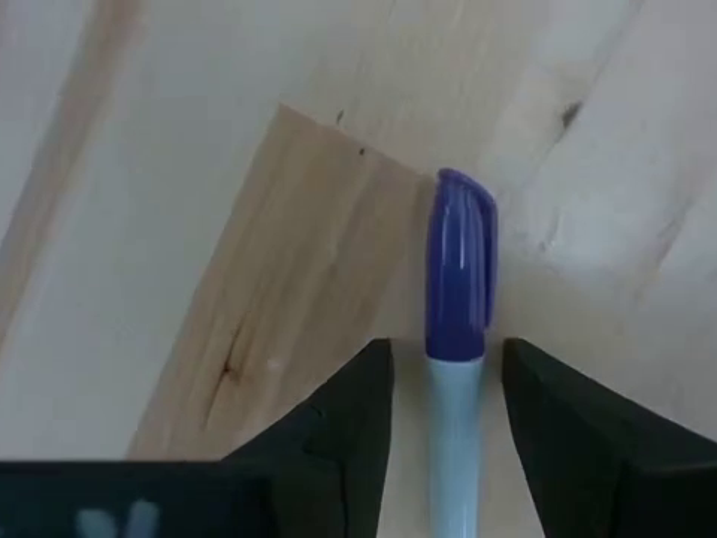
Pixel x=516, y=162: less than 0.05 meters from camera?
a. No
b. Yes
a. No
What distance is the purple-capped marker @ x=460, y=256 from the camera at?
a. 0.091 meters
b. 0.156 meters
a. 0.091 meters
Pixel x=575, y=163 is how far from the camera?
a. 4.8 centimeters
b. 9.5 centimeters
b. 9.5 centimeters
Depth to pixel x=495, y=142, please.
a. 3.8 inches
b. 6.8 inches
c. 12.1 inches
a. 3.8 inches
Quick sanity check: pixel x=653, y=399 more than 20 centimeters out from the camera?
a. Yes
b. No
b. No
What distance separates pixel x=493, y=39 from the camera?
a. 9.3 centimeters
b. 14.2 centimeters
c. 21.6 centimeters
a. 9.3 centimeters
